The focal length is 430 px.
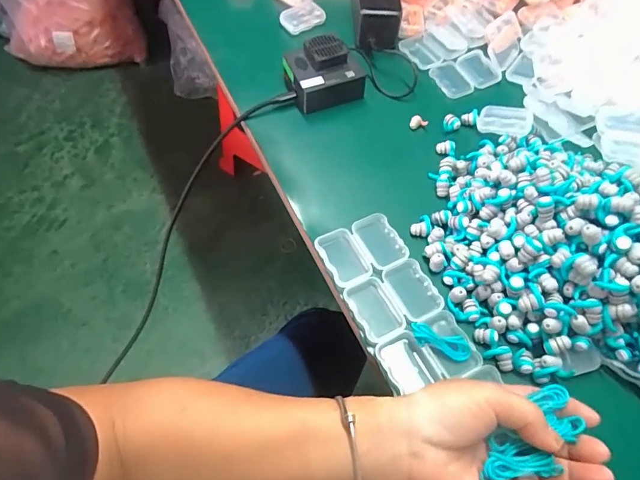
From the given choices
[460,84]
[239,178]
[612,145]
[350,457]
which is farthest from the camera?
[239,178]

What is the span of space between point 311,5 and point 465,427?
540 mm

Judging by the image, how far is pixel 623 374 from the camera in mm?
344

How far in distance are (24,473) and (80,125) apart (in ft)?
5.111

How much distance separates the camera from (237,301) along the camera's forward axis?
1158 millimetres

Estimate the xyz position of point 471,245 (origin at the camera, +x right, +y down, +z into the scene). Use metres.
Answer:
(0.138, 0.005, 0.389)

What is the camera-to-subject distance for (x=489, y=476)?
250mm

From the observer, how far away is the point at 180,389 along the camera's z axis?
0.300 metres

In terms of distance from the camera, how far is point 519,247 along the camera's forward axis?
358mm

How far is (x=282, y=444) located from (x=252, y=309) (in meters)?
0.900

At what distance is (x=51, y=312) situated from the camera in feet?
3.875

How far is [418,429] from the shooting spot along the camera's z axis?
0.817ft

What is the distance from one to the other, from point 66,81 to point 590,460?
1894mm

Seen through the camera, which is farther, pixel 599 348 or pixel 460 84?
pixel 460 84

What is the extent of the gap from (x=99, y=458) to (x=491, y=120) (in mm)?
469

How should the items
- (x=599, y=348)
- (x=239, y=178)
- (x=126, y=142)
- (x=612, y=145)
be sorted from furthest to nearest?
(x=126, y=142), (x=239, y=178), (x=612, y=145), (x=599, y=348)

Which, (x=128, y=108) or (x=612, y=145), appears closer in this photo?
(x=612, y=145)

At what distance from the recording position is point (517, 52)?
0.544 meters

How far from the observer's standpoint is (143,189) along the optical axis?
4.466ft

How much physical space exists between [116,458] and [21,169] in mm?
1458

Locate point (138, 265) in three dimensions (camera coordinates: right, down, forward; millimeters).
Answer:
(-509, 71, 1214)

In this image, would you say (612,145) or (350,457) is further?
(612,145)

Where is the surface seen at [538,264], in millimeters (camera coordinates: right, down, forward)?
(180, 20, 351)
